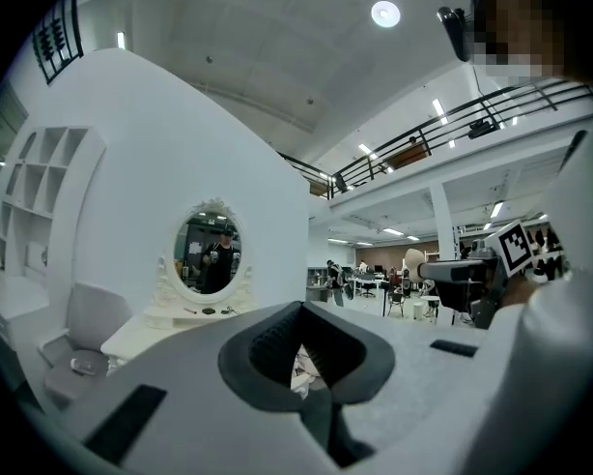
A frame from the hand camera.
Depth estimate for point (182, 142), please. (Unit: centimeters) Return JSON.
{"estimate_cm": 80.4}
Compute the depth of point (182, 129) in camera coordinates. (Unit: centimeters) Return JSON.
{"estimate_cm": 79.8}
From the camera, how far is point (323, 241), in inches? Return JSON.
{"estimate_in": 175.8}
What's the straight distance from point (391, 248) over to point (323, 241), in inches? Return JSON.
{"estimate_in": 133.3}
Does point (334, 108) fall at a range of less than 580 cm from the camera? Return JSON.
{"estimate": true}
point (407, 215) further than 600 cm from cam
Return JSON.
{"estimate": false}
